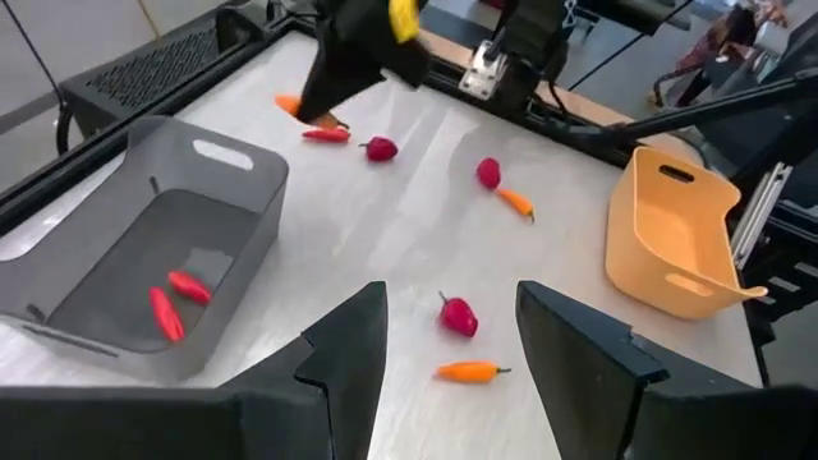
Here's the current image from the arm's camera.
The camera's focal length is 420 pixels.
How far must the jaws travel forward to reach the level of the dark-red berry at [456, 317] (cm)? 23.4 centimetres
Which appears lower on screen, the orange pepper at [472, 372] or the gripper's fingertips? The orange pepper at [472, 372]
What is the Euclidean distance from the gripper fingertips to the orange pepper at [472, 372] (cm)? 27.1 centimetres
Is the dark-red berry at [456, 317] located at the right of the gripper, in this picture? Yep
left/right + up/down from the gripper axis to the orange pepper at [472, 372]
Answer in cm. 4.1 centimetres right, 17.9 centimetres down
